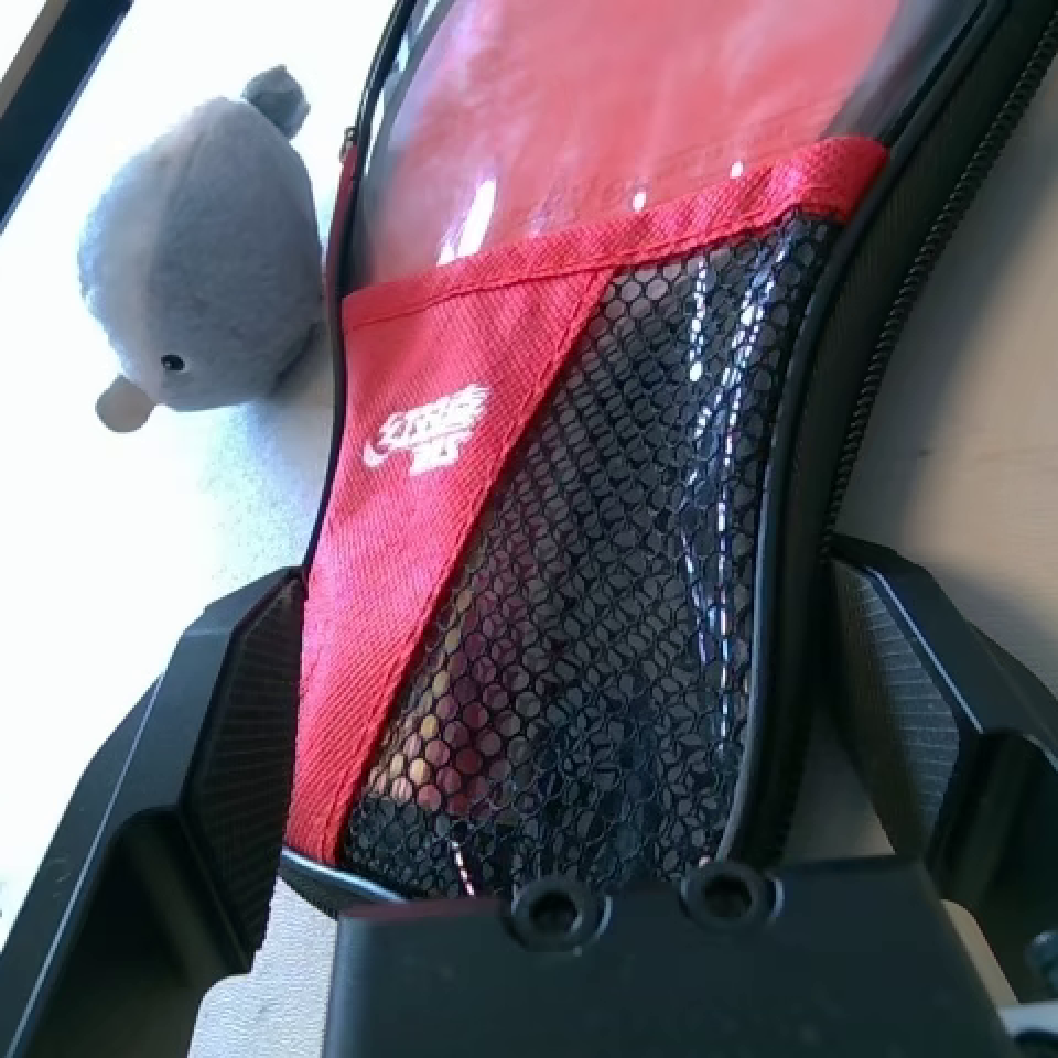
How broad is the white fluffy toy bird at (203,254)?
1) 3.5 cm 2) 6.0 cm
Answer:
2
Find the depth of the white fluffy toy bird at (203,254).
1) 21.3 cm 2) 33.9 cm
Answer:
1
